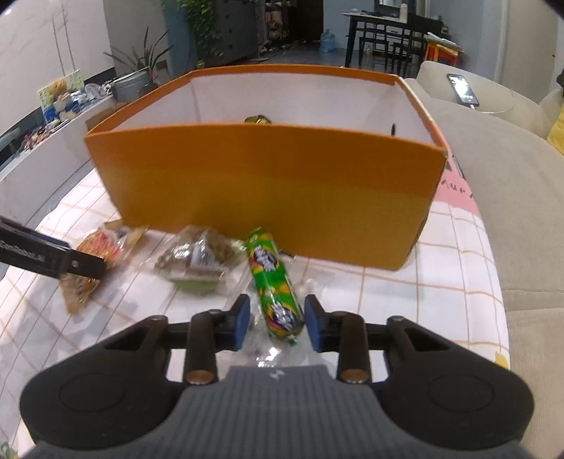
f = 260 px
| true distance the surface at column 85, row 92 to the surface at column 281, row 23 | 4.41 metres. |
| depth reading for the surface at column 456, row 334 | 0.16 metres. |
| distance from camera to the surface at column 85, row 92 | 1.25 metres. |
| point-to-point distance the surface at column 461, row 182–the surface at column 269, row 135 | 0.30 metres. |
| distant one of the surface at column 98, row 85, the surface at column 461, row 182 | The surface at column 98, row 85. |
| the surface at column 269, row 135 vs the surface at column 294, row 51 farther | The surface at column 294, row 51. |
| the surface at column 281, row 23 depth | 3.95 metres. |
